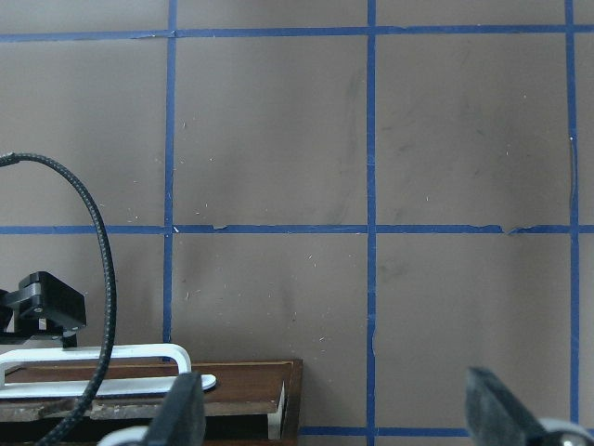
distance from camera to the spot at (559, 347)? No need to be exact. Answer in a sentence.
It's 20in away.
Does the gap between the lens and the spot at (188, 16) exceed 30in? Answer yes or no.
No
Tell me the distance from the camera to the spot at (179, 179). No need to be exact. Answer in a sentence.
Its depth is about 20in.
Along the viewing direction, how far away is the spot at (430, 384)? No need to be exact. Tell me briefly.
Roughly 20in.
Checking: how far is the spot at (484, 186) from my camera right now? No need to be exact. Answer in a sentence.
It's about 20in away.
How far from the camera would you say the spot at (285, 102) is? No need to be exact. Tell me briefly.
About 20in from the camera.
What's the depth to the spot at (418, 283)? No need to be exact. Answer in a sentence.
That's 20in.
